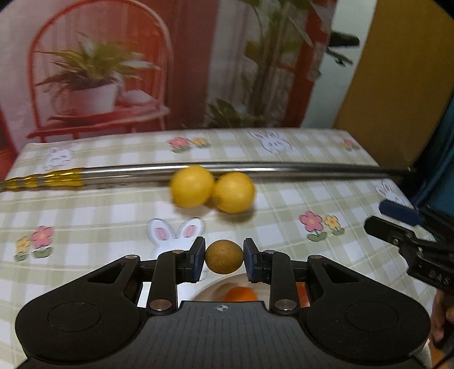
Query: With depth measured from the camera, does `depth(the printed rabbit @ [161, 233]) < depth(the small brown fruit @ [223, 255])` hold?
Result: no
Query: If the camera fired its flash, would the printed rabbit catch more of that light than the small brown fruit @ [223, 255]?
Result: no
